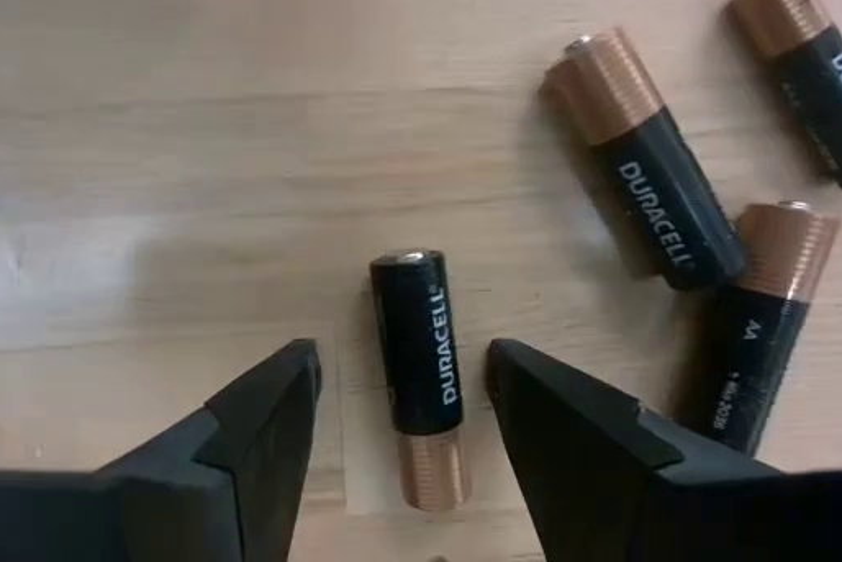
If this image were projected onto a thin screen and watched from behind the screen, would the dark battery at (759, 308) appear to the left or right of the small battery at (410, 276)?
Left.
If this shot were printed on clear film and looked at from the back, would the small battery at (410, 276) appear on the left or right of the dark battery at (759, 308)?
Right.
